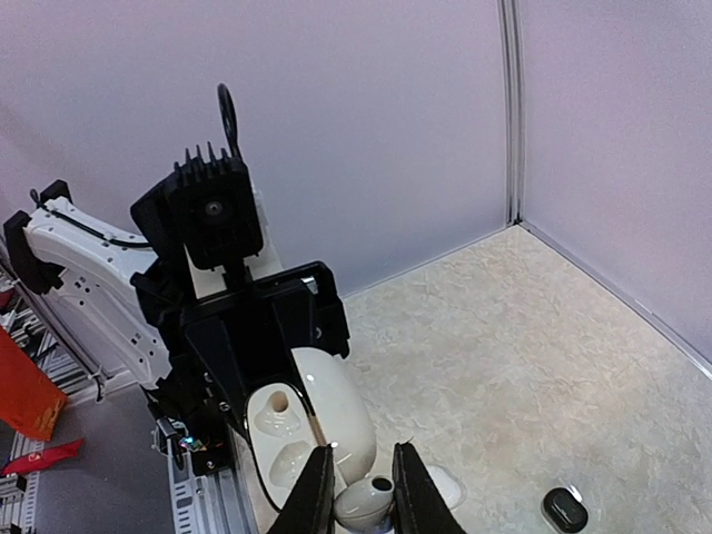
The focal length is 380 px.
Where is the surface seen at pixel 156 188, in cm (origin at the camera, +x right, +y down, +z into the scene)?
(-13.0, -5.0, 21.8)

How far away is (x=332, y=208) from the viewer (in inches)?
27.34

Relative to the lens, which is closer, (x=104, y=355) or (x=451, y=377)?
(x=451, y=377)

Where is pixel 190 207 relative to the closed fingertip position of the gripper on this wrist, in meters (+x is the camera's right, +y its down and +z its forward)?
(-0.069, -0.076, 0.050)

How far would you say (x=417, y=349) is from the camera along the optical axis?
2.005 feet

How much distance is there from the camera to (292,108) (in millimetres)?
572

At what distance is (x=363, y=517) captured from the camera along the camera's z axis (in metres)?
0.075

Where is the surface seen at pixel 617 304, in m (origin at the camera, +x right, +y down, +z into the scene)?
(0.477, 0.071, 0.580)

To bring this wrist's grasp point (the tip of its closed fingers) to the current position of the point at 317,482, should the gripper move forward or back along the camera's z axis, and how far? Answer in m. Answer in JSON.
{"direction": "back", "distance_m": 0.021}

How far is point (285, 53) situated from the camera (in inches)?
20.51

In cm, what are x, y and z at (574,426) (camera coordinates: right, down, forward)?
(30.3, 22.5, 43.7)

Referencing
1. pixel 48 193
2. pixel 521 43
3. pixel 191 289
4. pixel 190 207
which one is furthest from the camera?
pixel 521 43

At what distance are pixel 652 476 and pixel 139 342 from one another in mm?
702

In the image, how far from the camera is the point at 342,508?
77 mm

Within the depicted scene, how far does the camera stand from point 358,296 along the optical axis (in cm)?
74.3

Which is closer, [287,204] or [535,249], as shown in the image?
[287,204]

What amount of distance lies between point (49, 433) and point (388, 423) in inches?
27.43

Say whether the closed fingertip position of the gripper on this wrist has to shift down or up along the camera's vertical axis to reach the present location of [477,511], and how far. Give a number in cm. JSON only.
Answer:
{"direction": "down", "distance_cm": 25.0}

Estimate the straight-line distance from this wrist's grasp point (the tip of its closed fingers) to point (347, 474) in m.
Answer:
0.007

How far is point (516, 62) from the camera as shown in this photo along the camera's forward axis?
2.113ft

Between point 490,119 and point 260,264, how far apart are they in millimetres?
686

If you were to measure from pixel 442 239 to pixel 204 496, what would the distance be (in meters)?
0.688

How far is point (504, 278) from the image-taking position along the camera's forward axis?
2.296 feet

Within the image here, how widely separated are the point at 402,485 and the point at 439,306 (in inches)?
24.60

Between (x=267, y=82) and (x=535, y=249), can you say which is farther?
(x=535, y=249)

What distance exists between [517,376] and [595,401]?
129 mm

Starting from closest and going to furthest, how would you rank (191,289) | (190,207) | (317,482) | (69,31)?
1. (317,482)
2. (190,207)
3. (191,289)
4. (69,31)
